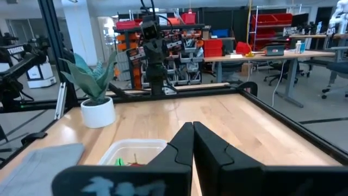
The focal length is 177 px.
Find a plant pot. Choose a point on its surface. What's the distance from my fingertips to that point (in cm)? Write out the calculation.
Where the fingertips would meet: pixel (192, 128), depth ≈ 10.9 cm
Plant pot: pixel (98, 111), depth ≈ 53.4 cm
Forward = object depth - fingertip depth = 53.4 - 10.9 = 42.5 cm
Right of the fingertips ≈ -24.4 cm
Down from the fingertips ≈ 2.0 cm
Straight-line distance = √(forward² + right² + down²) = √(42.5² + (-24.4)² + 2.0²) = 49.0 cm
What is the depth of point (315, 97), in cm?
276.6
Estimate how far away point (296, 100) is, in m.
2.582
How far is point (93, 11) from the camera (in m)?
4.376
